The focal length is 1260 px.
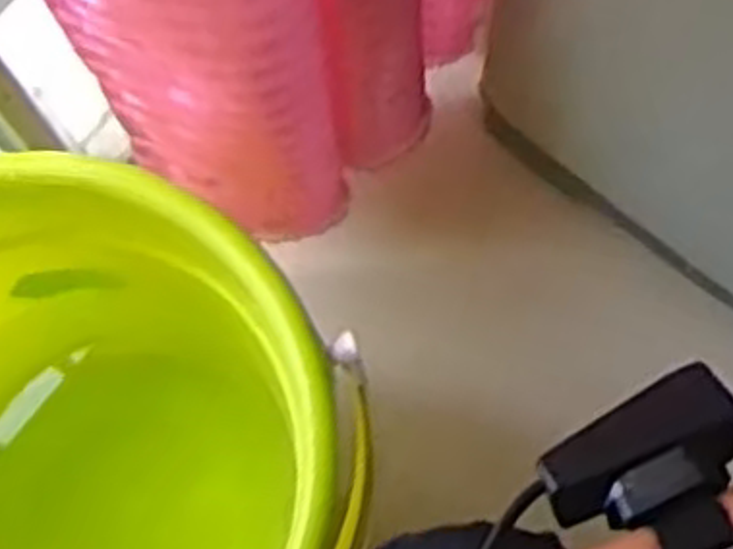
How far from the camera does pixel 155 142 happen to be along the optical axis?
31.33 inches

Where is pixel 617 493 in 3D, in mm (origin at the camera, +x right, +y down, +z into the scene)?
(82, 72, 413)

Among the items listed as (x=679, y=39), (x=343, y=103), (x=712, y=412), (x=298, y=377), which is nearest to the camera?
(x=712, y=412)

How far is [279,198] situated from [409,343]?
150 mm

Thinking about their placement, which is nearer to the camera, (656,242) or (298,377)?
(298,377)

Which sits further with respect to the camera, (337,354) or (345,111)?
(345,111)

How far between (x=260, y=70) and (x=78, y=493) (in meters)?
0.463

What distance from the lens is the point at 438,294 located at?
956mm

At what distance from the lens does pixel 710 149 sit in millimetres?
903

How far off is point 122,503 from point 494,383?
0.298m

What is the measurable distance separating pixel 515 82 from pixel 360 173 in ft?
0.479

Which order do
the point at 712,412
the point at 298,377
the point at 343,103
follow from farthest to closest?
the point at 343,103 → the point at 298,377 → the point at 712,412

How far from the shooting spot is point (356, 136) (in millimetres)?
859

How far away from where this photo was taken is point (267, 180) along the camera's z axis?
31.72 inches

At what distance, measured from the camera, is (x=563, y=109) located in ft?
2.961

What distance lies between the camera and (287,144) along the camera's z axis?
2.455 feet

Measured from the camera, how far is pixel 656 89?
2.953 ft

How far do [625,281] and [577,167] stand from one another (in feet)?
0.305

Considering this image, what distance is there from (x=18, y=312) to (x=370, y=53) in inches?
11.39

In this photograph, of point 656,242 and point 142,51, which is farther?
point 656,242

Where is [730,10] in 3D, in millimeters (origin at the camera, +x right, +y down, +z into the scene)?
(257, -186, 884)

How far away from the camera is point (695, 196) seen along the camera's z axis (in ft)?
2.982

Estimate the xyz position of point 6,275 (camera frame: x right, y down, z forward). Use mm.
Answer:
(-224, 0, 788)
